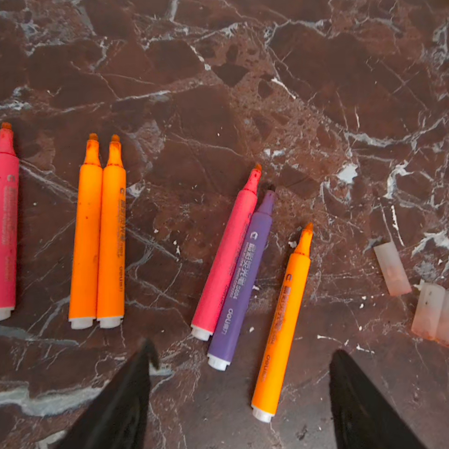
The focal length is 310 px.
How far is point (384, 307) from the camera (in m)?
0.234
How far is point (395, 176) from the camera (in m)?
0.271
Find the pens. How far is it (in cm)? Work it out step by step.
Position in the image: (106, 233)
Edge pixels: (110, 328), (113, 136)
Size in the image = √((113 − 110)² + (328 − 136)²) = 192 px
Actual size ≈ 12.2 cm
Depth = focal length × actual size ÷ size in the image = 310 × 12.2 ÷ 192 = 19.7 cm
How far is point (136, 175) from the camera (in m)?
0.231
